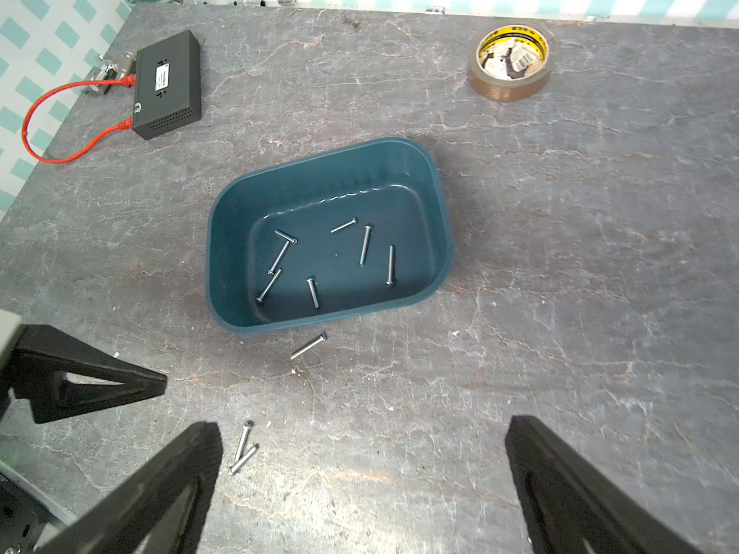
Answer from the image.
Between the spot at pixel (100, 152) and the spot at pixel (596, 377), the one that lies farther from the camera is the spot at pixel (100, 152).
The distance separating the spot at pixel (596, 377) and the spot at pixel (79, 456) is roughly 0.554m.
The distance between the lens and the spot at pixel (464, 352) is 0.310m.
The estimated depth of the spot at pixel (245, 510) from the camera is 0.308m.
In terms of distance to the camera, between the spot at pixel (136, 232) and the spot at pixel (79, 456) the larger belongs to the spot at pixel (136, 232).
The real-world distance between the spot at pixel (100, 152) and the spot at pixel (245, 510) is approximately 0.543m.
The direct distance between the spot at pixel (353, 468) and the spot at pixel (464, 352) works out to 0.149m.
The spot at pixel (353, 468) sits 0.301m from the camera.
